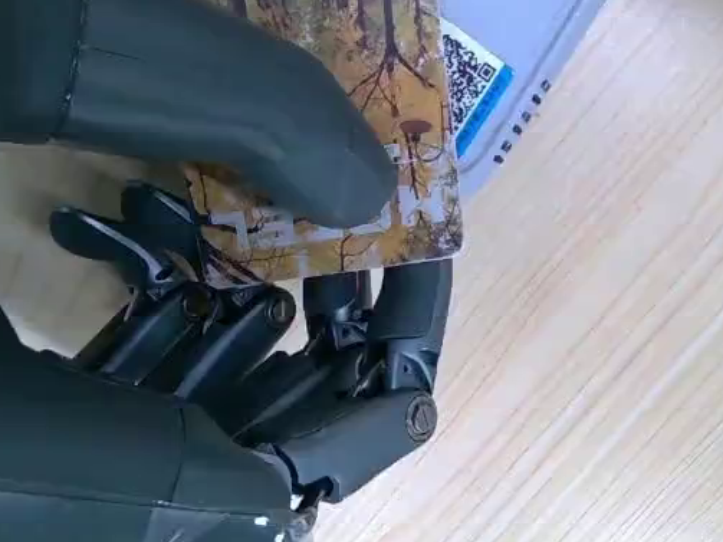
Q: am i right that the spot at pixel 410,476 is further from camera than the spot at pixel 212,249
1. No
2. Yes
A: 2
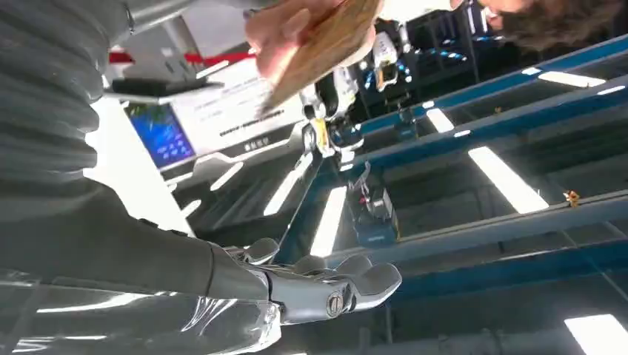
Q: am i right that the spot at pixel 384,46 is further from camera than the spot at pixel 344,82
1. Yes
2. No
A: 1
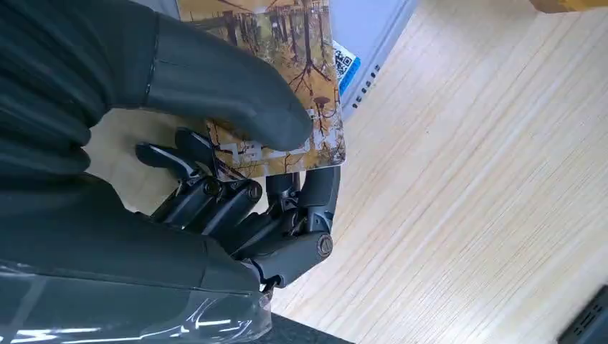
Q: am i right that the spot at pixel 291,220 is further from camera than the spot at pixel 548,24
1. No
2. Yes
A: 1
